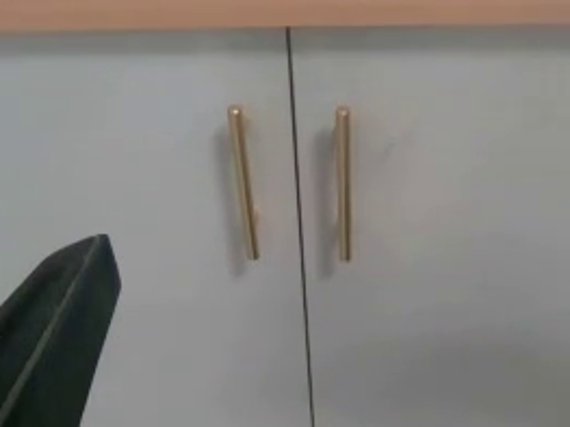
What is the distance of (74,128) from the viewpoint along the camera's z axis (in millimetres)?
602

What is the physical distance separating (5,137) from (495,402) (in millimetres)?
590

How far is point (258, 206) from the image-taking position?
642mm

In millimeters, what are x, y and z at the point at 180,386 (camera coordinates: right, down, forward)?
(-121, 202, 816)

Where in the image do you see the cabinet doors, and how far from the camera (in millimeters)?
(527, 213), 626 millimeters

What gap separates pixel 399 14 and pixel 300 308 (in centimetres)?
32.8

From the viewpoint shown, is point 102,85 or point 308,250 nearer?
point 102,85

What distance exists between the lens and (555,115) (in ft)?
1.836

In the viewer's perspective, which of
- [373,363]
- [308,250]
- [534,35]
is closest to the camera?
[534,35]

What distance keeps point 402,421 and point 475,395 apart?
99 millimetres

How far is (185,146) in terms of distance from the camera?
0.605m

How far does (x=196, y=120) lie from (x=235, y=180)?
5.7 centimetres

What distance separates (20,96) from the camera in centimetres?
58.4

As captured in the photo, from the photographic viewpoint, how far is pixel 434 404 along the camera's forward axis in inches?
32.04

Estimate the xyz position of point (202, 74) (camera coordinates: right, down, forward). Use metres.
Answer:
(-0.062, -0.105, 0.561)

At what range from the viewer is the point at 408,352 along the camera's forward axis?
756 mm

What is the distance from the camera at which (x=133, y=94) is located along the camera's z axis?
577 millimetres

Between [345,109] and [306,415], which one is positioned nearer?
[345,109]
